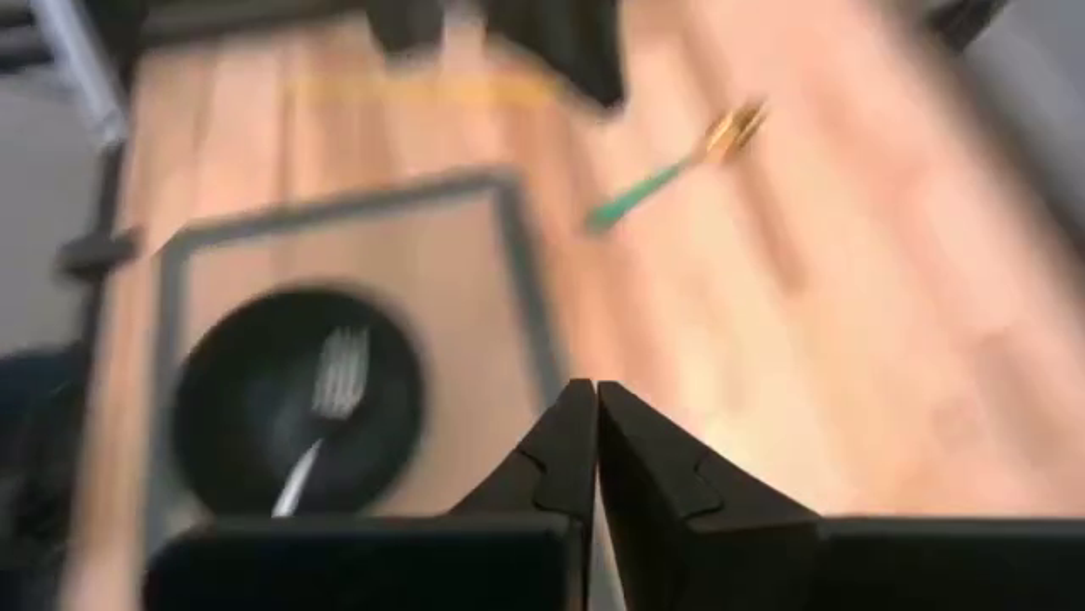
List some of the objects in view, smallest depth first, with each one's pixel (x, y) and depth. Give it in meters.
black bowl: [243, 418], 0.338 m
silver fork: [343, 369], 0.363 m
gray rectangular placemat: [504, 192], 0.444 m
gold spoon with green handle: [733, 131], 0.465 m

